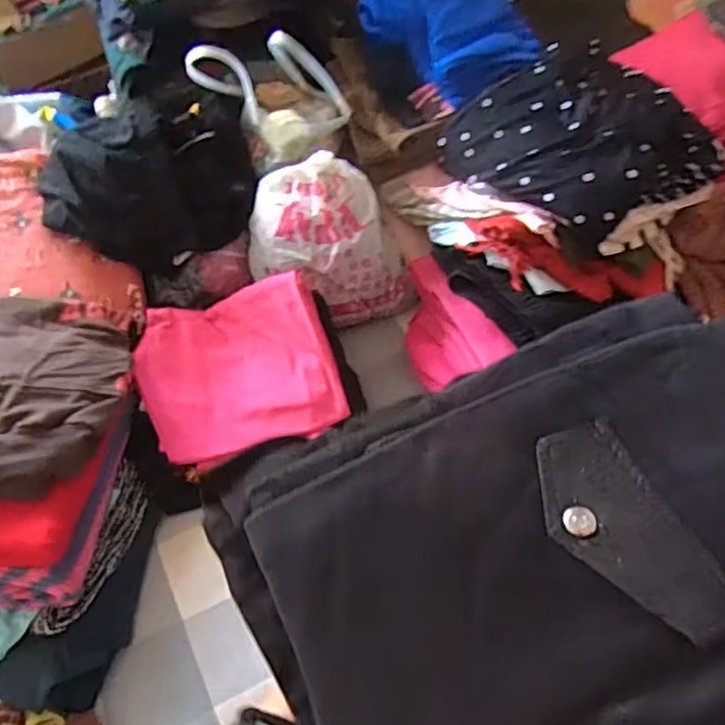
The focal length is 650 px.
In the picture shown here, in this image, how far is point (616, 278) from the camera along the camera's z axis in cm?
73.4

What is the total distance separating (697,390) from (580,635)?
145mm

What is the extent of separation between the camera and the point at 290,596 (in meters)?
0.316

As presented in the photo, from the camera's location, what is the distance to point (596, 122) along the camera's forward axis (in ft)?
2.327

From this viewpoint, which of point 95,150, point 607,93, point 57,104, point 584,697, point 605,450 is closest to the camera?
point 584,697

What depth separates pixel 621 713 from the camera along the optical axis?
10.55 inches

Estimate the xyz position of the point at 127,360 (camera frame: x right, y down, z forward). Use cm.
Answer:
(-27.8, -0.2, 76.0)

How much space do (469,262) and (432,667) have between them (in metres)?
0.549

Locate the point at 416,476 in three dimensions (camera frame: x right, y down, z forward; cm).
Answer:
(2.7, 5.8, 33.1)

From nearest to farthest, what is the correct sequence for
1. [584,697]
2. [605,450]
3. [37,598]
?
1. [584,697]
2. [605,450]
3. [37,598]

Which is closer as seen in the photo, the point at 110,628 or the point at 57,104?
the point at 110,628

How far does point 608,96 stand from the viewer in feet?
2.397

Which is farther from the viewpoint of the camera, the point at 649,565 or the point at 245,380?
the point at 245,380

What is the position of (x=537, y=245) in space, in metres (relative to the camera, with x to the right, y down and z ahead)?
(0.199, -0.133, 0.737)

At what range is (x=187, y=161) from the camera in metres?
0.849

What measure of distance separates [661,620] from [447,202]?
63.4 cm

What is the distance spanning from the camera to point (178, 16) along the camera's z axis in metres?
0.896

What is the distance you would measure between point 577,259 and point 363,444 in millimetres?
477

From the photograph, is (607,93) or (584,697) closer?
(584,697)

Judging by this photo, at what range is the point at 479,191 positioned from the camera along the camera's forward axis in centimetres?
80.4

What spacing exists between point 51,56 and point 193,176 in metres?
0.615

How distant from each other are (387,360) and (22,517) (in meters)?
0.493

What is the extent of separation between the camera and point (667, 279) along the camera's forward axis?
802 millimetres
